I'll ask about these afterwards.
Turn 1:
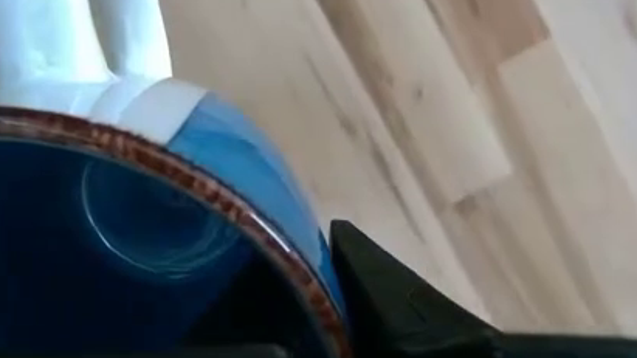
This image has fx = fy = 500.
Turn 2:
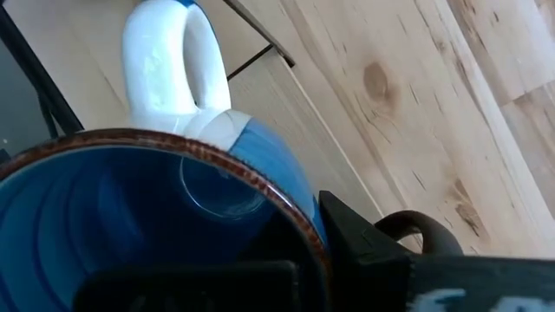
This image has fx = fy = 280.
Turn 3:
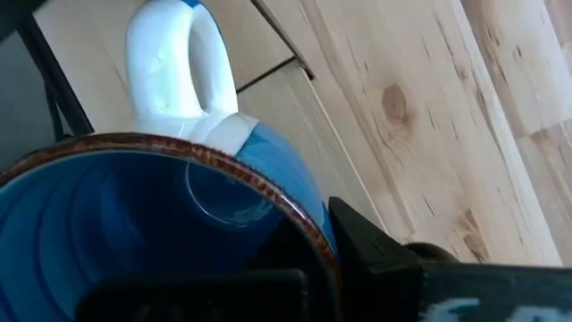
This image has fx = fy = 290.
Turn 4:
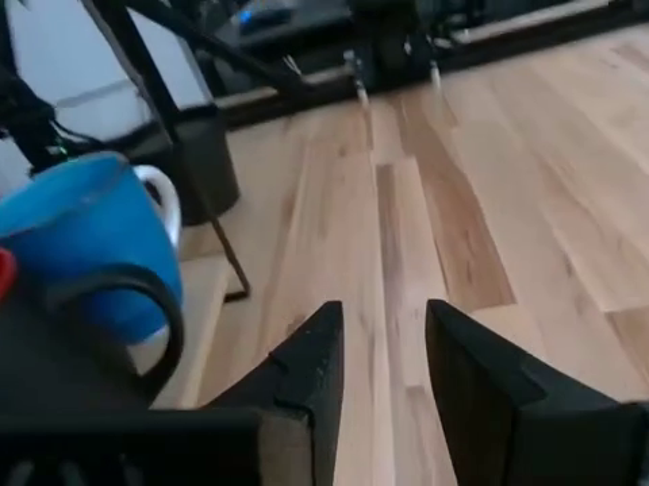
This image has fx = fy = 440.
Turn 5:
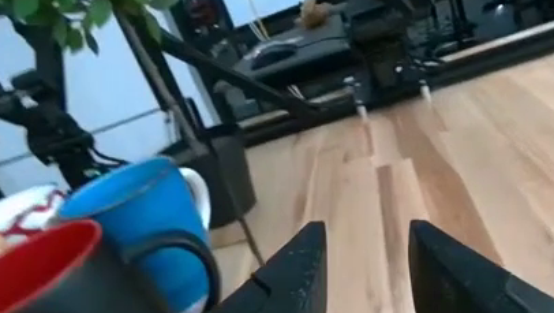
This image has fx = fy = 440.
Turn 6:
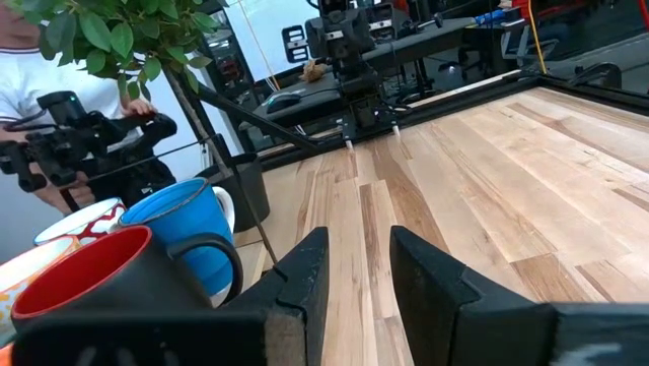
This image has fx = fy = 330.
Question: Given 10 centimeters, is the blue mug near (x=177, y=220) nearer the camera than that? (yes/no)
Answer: No.

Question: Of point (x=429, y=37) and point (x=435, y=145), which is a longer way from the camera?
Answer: Point (x=429, y=37).

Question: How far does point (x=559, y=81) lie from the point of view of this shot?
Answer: About 64.0 centimeters.

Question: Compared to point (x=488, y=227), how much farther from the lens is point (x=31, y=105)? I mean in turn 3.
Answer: About 5.3 centimeters.

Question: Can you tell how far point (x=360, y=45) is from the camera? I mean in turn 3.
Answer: About 21.4 centimeters.

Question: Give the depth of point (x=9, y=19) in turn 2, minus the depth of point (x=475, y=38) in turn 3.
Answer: 5.9 centimeters.

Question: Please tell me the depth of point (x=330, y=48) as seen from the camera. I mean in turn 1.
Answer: About 24.8 centimeters.

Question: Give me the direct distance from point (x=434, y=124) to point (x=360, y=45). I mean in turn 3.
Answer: About 8.1 centimeters.

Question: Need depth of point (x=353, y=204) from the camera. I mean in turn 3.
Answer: About 19.5 centimeters.

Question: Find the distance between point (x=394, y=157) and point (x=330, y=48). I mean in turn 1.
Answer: About 6.2 centimeters.

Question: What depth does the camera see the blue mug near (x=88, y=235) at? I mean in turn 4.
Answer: About 23.6 centimeters.

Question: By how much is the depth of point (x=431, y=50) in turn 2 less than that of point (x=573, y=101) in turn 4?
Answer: 26.2 centimeters.

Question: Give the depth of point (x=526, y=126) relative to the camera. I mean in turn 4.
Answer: About 45.3 centimeters.

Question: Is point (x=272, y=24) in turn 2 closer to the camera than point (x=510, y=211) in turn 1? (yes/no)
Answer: Yes.

